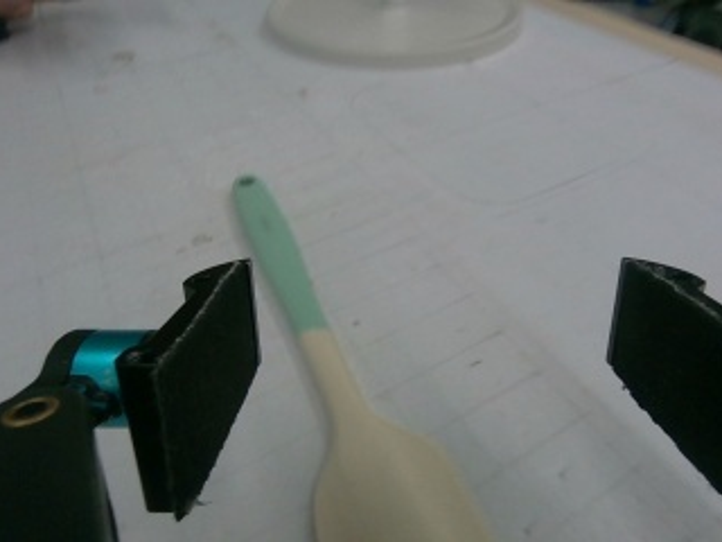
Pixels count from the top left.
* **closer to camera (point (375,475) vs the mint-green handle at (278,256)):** Point (375,475).
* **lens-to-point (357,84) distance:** 31.0 centimetres.
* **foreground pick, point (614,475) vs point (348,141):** Point (614,475).
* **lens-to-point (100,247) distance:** 21.1 centimetres.
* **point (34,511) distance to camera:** 4.7 centimetres.
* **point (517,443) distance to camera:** 13.4 centimetres.
